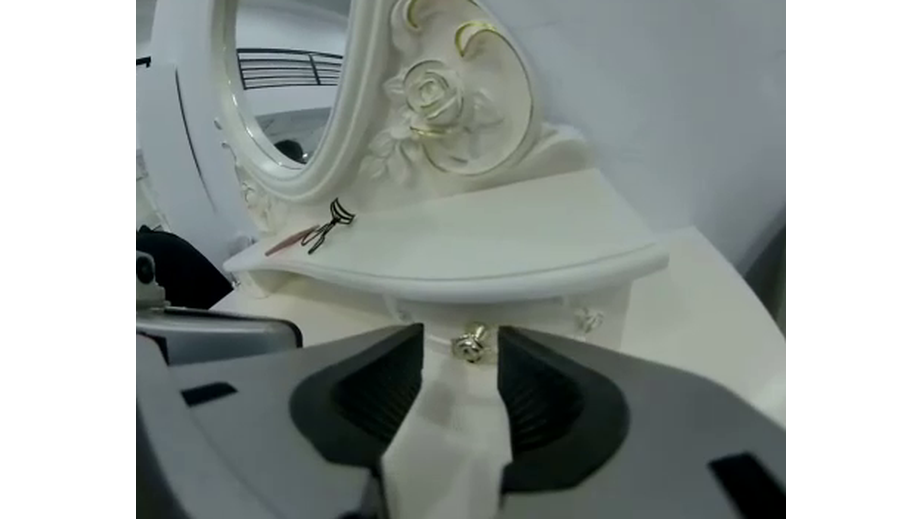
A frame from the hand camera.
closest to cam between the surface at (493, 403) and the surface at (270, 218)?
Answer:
surface at (493, 403)
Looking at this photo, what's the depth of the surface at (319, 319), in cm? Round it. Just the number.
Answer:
26
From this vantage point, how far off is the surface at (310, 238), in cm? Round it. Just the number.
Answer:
25
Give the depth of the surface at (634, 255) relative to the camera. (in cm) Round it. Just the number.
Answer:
8
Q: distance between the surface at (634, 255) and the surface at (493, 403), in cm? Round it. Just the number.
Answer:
12
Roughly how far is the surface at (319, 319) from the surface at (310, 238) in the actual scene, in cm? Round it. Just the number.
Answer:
11
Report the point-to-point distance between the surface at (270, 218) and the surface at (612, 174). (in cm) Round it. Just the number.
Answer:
60
